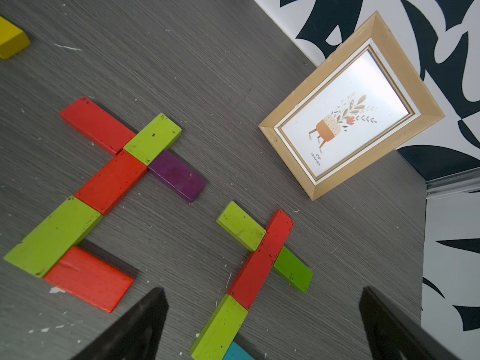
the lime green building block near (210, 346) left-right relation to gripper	left
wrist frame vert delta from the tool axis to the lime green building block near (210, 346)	140 mm down
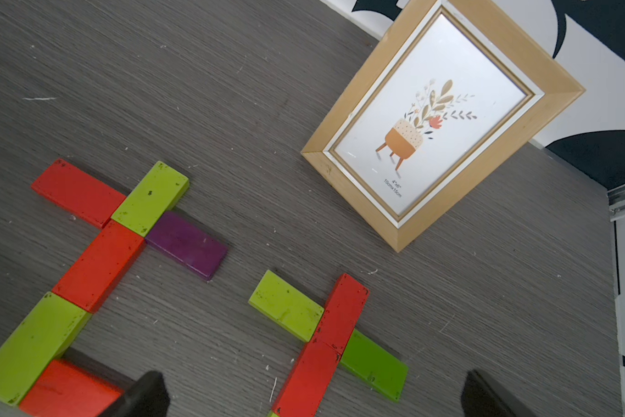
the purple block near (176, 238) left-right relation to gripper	left
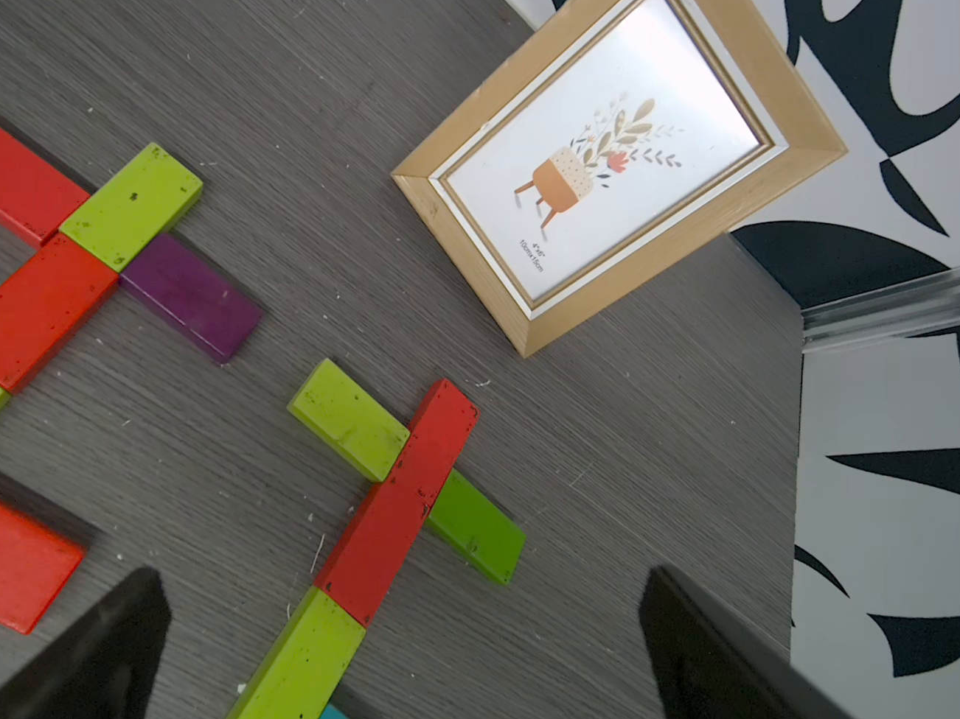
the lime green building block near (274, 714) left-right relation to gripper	left
